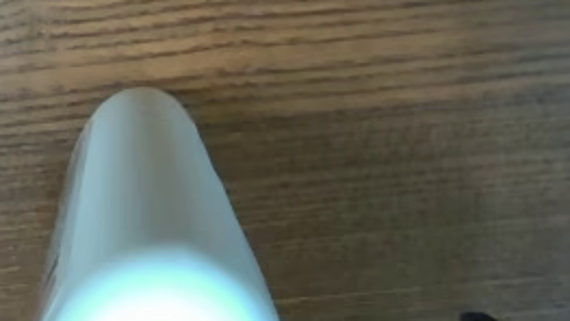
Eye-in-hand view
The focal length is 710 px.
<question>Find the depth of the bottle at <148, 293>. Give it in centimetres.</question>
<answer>about 6.5 cm</answer>
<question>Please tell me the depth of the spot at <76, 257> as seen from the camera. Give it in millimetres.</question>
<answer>about 72 mm</answer>
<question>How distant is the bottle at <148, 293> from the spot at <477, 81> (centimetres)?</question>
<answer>about 11.7 cm</answer>
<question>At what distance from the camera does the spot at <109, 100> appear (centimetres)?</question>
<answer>about 14.3 cm</answer>
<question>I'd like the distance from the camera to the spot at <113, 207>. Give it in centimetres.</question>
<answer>about 8.3 cm</answer>
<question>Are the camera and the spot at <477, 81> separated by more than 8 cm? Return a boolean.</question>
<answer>true</answer>
